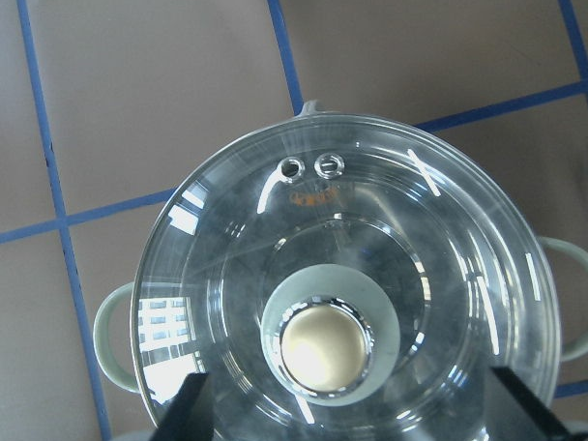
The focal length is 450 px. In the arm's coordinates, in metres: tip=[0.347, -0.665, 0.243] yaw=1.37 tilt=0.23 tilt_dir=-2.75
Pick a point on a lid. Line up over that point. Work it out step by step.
Lid: pixel (338, 267)
Where the gripper would land: (350, 358)
Error right in the picture ~ -0.006 m
Error up in the picture ~ 0.039 m
Picture right, in the arm's axes = (cos(yaw), sin(yaw)) = (cos(1.37), sin(1.37)) = (0.199, 0.980)
Picture up, in the arm's axes = (-sin(yaw), cos(yaw)) = (-0.980, 0.199)
Move = error right * picture right + error up * picture up = -0.006 * (0.199, 0.980) + 0.039 * (-0.980, 0.199) = (-0.039, 0.002) m
Target = tip + move = (0.347, -0.665) + (-0.039, 0.002) = (0.308, -0.663) m
Distance to move = sqrt((-0.039)**2 + 0.002**2) = 0.039 m
Lined up before moving (within 0.02 m)? 0.039 >= 0.02, so no
